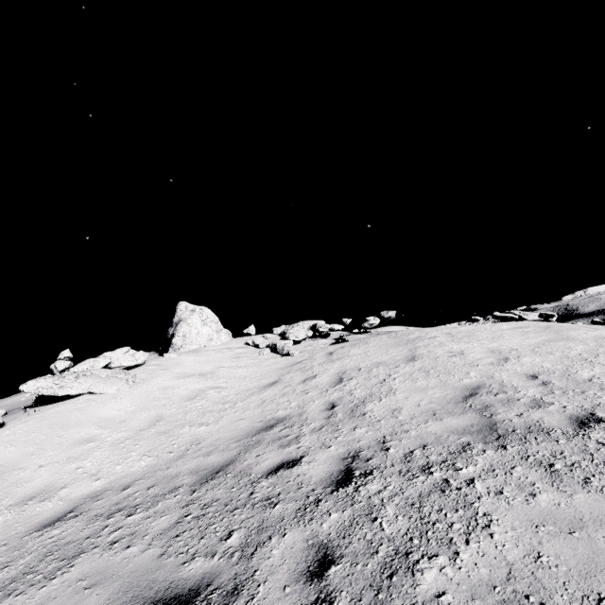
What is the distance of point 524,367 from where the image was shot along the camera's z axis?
21.5ft

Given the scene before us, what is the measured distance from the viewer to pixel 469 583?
206cm

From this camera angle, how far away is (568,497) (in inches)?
105

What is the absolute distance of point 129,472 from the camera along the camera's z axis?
18.0 ft

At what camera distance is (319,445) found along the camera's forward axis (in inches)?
195

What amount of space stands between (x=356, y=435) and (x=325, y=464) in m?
1.02

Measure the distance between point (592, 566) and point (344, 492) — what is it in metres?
2.09

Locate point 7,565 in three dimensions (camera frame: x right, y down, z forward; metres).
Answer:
(-3.32, 2.96, 3.40)

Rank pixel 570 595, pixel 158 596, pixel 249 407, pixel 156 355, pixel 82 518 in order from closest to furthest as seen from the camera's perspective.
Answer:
pixel 570 595, pixel 158 596, pixel 82 518, pixel 249 407, pixel 156 355

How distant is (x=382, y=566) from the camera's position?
2.34 meters

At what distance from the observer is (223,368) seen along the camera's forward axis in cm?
1126

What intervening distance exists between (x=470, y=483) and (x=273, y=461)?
274 cm

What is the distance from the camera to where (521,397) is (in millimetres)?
5309

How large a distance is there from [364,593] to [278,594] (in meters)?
0.65

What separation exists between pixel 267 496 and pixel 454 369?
211 inches

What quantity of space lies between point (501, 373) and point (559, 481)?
4120 mm

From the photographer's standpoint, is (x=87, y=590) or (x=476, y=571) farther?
(x=87, y=590)

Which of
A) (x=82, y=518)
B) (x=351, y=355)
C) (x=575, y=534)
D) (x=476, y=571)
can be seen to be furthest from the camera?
(x=351, y=355)

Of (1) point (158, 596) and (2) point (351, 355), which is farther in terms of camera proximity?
(2) point (351, 355)

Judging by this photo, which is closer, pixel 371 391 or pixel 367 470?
pixel 367 470

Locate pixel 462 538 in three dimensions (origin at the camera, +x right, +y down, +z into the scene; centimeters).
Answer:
(130, 192, 246)

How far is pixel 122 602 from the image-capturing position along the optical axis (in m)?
2.52

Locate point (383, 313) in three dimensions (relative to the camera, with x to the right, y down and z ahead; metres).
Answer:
(3.81, 0.51, 14.24)
